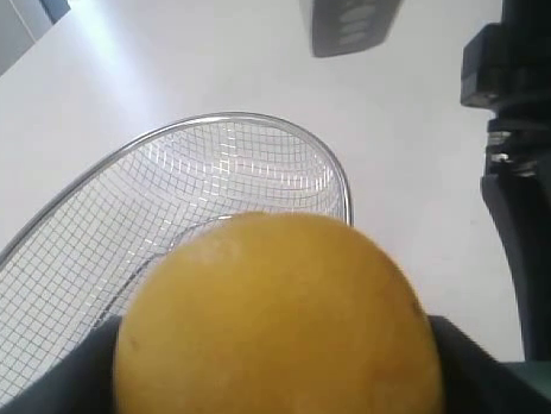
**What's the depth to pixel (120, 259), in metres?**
Approx. 0.404 metres.

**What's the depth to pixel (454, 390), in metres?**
Approx. 0.093 metres.

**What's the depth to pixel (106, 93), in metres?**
Approx. 0.582 metres.

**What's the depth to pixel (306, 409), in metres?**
Approx. 0.079 metres.

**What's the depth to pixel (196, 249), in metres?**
Approx. 0.095 metres.

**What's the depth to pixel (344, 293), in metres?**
Approx. 0.087 metres.

